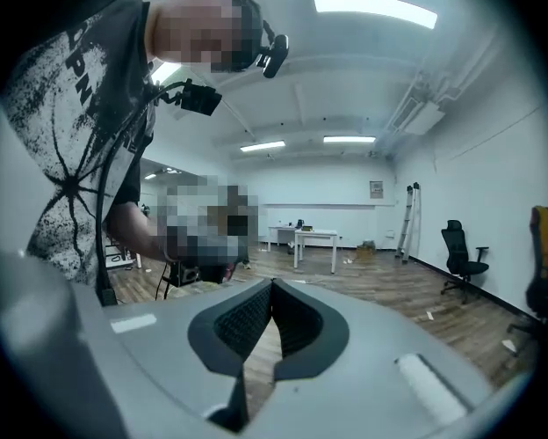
i need the depth for the point at (176, 158)
Round it.
approx. 2.7 m
So how far away from us is the point at (383, 170) in this picture? Round it.
approx. 4.2 m
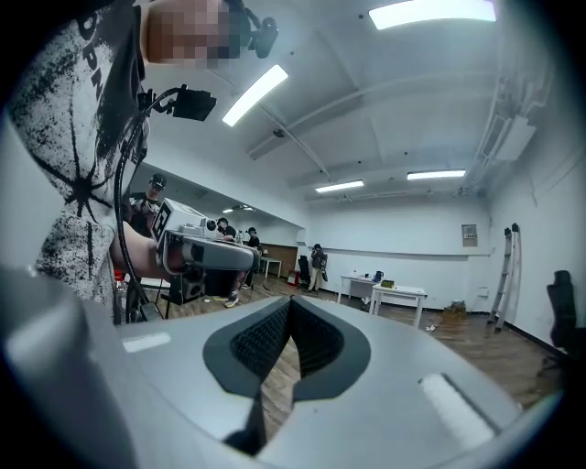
i need the depth for the point at (382, 177)
Round it.
approx. 3.0 m
So how far away from us is the point at (332, 299) in this picture? Round it.
approx. 3.3 m
